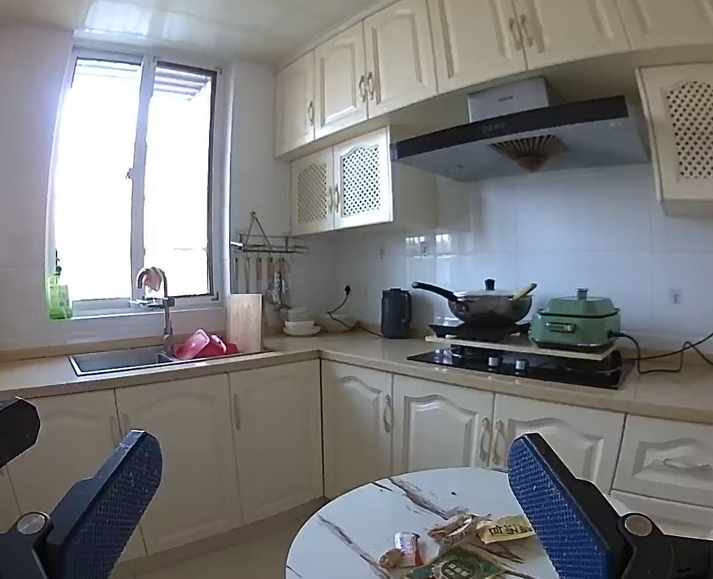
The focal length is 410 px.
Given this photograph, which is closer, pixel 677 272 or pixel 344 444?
pixel 677 272

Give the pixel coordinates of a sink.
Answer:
[121,361]

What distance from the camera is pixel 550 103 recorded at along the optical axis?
1.125m

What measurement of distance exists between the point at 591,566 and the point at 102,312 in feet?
6.421

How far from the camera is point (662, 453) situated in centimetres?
76.5

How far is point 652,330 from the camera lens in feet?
4.106

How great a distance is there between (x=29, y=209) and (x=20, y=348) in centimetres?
58.8

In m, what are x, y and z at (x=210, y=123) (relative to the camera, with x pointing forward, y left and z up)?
(2.056, 0.787, 0.922)

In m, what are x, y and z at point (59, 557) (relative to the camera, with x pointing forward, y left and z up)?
(0.051, 0.056, -0.050)

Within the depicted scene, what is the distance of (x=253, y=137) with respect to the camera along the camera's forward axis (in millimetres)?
2129

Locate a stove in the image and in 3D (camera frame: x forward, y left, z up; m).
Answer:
(518, 364), at (1.194, -0.499, -0.223)

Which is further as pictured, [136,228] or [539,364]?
[136,228]

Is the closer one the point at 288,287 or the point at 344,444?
the point at 344,444

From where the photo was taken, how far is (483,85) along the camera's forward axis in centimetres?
127.5

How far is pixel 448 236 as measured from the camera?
6.320 ft

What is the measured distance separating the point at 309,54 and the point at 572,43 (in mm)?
1439

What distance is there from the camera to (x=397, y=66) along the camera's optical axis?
1.539 meters

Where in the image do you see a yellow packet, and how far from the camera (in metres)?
(505,532), 0.488 metres

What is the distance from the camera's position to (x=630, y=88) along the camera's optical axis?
1.049 metres

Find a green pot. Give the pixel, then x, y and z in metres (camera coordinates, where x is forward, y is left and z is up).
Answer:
(575, 324), at (1.046, -0.614, -0.088)

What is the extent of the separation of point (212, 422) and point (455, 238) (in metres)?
1.321
